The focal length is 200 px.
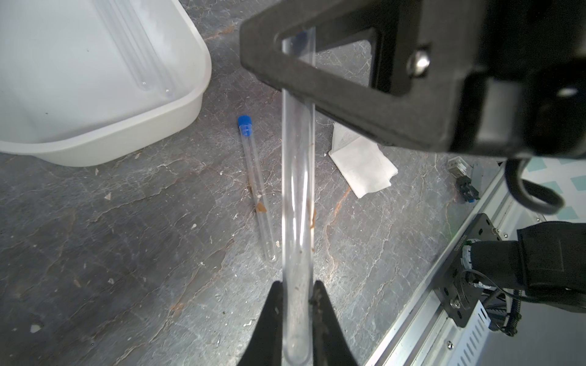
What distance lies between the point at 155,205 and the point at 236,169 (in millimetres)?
83

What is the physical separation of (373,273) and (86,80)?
37.3 centimetres

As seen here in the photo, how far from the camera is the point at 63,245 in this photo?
16.3cm

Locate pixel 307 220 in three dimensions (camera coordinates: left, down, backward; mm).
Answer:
(-6, 18, -93)

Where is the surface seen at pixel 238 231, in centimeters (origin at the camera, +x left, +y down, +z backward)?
(6.1, 5.3, -21.6)

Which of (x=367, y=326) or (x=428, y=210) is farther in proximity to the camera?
(x=428, y=210)

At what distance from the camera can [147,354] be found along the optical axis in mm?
165

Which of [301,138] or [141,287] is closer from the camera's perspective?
[301,138]

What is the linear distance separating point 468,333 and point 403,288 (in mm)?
129

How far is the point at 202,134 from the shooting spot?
230 mm

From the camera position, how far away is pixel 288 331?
0.294ft

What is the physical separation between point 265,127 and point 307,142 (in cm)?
18.1

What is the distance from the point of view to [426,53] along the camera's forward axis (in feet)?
0.204

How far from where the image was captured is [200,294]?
189 mm

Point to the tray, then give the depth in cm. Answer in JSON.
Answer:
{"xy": [95, 142], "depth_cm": 14.2}

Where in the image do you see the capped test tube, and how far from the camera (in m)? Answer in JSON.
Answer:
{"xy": [297, 191], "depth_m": 0.093}

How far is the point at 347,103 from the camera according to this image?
0.240 feet

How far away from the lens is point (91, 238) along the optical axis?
0.171 meters

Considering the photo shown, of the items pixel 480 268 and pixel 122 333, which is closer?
pixel 122 333
